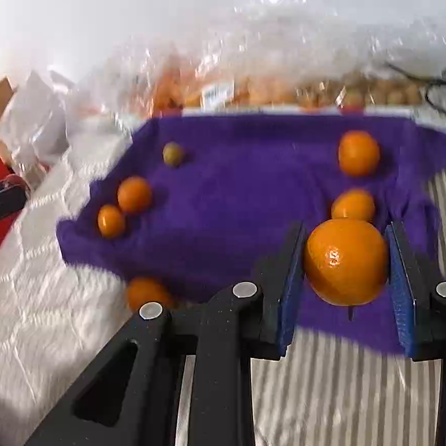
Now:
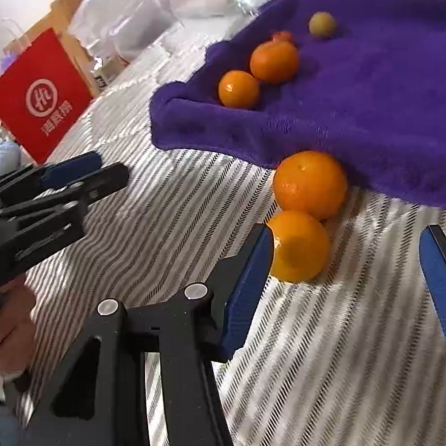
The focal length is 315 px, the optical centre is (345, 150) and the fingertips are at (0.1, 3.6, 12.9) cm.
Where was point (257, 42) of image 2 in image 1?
[123, 177]
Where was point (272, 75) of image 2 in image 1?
[133, 207]
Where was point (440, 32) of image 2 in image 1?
[267, 148]
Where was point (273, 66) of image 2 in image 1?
[132, 201]
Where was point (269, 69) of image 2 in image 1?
[130, 203]
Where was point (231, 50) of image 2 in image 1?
[106, 186]
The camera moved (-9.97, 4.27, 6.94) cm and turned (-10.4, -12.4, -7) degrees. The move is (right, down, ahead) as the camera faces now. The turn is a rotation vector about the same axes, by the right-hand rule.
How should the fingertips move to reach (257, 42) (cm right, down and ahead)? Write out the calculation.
In image 1: (123, 177)
Lens distortion: too large to triangulate
Depth by eye ≈ 27.4 cm
Right of the camera ≈ -8.2 cm
Down from the camera ≈ -10.1 cm
Offset = (right, down, depth) - fingertips = (-8.2, -10.1, 27.4) - (0.1, 3.6, 12.9) = (-8.3, -13.7, 14.5) cm
Between the fingers? no
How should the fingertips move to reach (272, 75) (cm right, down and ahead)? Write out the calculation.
In image 1: (133, 207)
Lens distortion: too large to triangulate
Depth by eye ≈ 23.7 cm
Right of the camera ≈ -5.8 cm
Down from the camera ≈ -5.9 cm
Offset = (right, down, depth) - fingertips = (-5.8, -5.9, 23.7) - (0.1, 3.6, 12.9) = (-5.9, -9.5, 10.8) cm
Between the fingers? no
